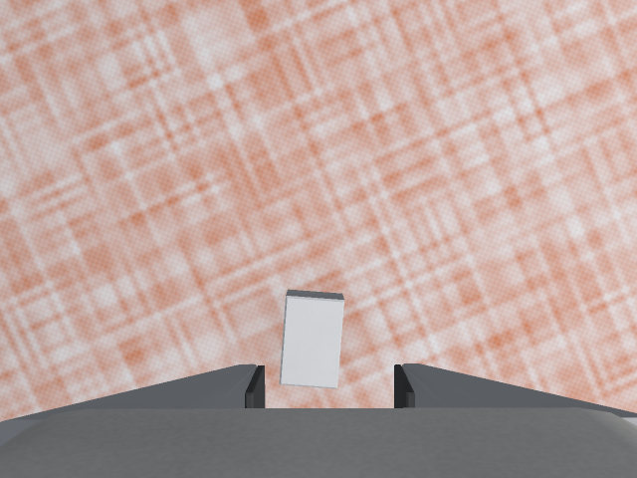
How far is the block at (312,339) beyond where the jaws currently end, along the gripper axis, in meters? 0.073 meters.
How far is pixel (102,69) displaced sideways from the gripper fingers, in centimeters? 9.8 centimeters to the left.
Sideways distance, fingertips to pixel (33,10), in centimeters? 12.7 centimeters to the left.
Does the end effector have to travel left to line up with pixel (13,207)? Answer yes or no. Yes.
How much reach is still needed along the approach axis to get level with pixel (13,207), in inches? 3.4 inches.
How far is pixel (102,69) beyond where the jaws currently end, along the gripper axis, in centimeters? 8.8 centimeters.
